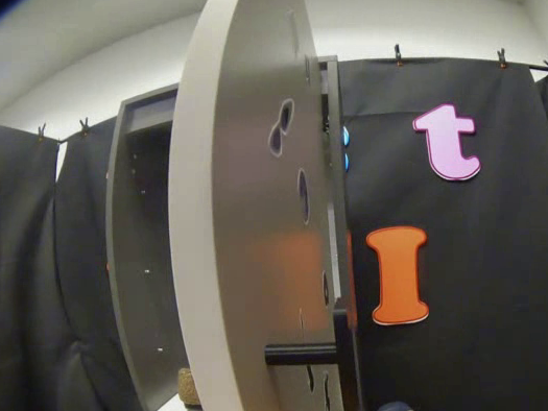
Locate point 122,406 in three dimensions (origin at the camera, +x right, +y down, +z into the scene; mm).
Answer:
(-689, 833, 1065)

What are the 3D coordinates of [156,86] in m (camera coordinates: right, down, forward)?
(-0.544, -0.617, 1.361)

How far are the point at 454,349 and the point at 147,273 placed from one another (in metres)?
0.87

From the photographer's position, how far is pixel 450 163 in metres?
0.94

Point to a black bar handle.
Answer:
[351, 385]

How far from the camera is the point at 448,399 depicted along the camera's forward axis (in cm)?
78.5

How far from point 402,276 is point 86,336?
120.9cm

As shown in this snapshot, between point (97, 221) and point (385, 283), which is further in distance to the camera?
point (97, 221)

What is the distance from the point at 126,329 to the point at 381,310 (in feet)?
2.35

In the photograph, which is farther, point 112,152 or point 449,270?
point 449,270

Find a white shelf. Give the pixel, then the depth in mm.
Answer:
(179, 408), 487 mm

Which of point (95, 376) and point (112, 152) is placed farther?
point (95, 376)

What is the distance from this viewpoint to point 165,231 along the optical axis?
69.6cm

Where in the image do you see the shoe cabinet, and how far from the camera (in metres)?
[143, 281], 0.587 metres

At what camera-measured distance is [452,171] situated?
929 millimetres

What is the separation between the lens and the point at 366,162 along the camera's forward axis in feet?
3.32

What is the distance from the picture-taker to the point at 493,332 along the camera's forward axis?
2.574 ft

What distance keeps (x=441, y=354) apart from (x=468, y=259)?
1.133ft

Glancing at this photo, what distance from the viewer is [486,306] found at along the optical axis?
81.1 centimetres

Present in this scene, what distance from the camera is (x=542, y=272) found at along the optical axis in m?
0.77
